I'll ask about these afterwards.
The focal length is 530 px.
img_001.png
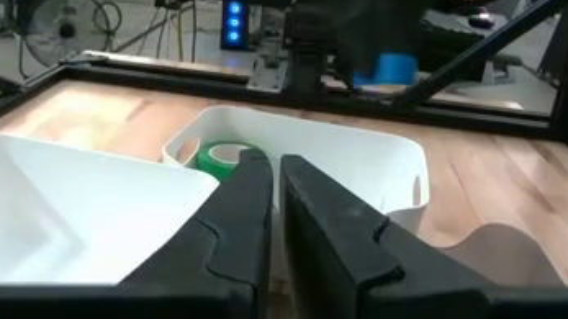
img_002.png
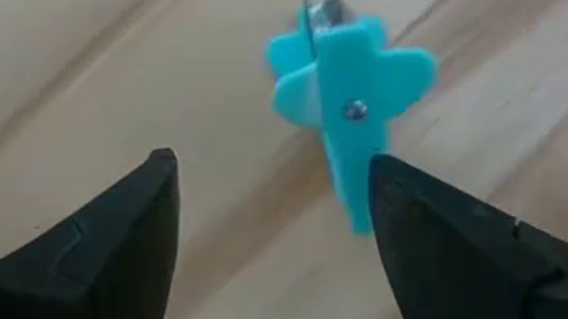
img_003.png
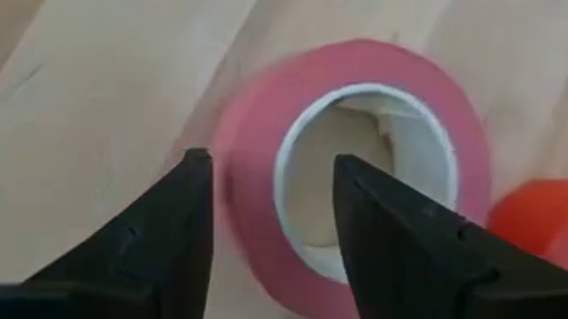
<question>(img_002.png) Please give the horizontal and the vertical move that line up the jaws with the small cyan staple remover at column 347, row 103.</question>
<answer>right 0.019 metres, then up 0.007 metres</answer>
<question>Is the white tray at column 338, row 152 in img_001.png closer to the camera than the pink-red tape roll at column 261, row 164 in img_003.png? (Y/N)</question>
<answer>N</answer>
